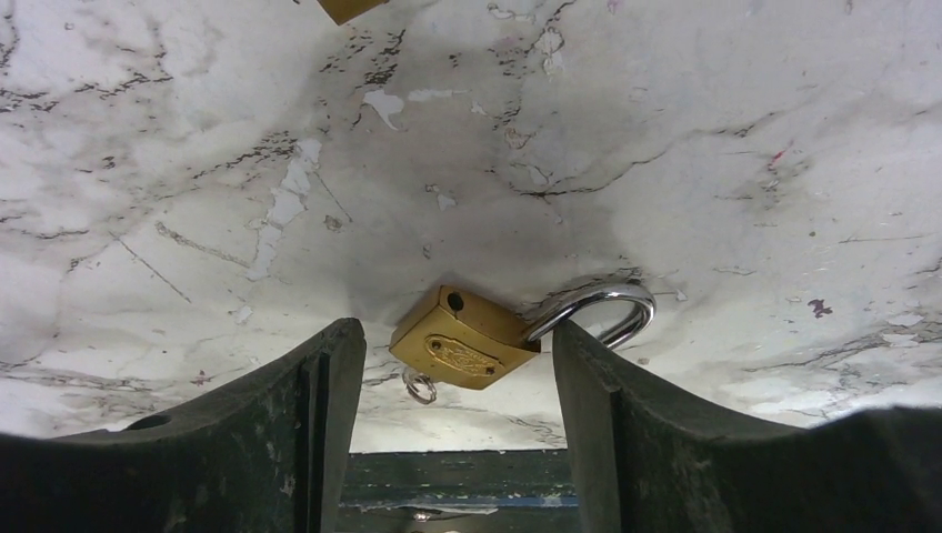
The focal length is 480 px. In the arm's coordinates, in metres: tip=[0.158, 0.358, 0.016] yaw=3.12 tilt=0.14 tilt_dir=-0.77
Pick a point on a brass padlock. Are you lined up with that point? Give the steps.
Brass padlock: at (461, 341)
Spot straight below the gripper: (456, 330)
Error right in the picture ≈ 0.002 m
Error up in the picture ≈ 0.003 m
Picture right, in the arm's axes = (cos(yaw), sin(yaw)) = (cos(3.12), sin(3.12)) = (-1.000, 0.022)
Picture up, in the arm's axes = (-sin(yaw), cos(yaw)) = (-0.022, -1.000)
Move = error right · picture right + error up · picture up = 0.002 · (-1.000, 0.022) + 0.003 · (-0.022, -1.000) = (-0.002, -0.003) m
Target = tip + move = (0.158, 0.358) + (-0.002, -0.003) = (0.156, 0.355) m
Distance to move = √((-0.002)² + (-0.003)²) = 0.004 m
Lined up (within 0.02 m)? 0.004 < 0.02, so yes
